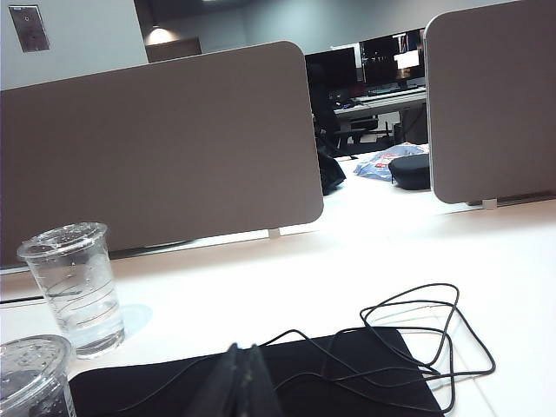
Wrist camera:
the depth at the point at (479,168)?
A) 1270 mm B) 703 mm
B
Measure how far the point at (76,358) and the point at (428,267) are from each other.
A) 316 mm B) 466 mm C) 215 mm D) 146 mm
B
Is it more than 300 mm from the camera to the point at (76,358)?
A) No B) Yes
B
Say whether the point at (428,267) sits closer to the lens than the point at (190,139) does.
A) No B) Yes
B
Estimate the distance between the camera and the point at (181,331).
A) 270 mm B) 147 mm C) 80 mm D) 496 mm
D
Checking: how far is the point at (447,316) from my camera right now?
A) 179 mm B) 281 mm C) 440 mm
C
